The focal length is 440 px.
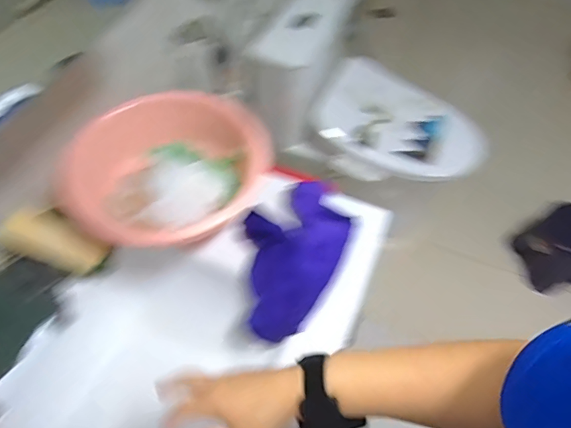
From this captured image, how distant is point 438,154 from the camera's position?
1347 mm

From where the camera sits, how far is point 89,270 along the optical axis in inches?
24.26

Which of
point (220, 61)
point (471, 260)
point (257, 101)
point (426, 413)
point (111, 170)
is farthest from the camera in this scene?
point (471, 260)

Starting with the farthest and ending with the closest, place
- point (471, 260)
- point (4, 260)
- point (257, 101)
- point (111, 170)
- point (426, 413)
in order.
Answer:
point (471, 260), point (257, 101), point (111, 170), point (4, 260), point (426, 413)

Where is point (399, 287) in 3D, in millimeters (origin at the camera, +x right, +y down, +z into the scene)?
(406, 263, 1572)

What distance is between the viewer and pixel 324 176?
1394mm

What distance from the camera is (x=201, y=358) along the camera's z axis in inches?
26.99

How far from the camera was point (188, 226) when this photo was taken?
0.639 m

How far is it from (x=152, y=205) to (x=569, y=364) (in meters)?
0.511

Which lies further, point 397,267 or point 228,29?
point 397,267

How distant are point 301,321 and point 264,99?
81.4 cm

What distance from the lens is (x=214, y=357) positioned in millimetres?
691

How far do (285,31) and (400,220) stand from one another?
2.364ft

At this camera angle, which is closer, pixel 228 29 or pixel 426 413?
pixel 426 413

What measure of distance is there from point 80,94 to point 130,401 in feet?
1.516

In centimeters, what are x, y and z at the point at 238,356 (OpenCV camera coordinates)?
(-7.5, 22.6, 69.9)

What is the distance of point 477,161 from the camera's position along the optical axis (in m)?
1.356

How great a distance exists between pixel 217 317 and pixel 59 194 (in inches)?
12.00

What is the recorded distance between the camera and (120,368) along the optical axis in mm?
637

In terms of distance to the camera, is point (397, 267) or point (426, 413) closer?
point (426, 413)

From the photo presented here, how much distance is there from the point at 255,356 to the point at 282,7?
991 millimetres

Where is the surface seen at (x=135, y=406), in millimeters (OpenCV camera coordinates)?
(-215, 275, 633)

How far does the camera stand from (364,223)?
686 millimetres
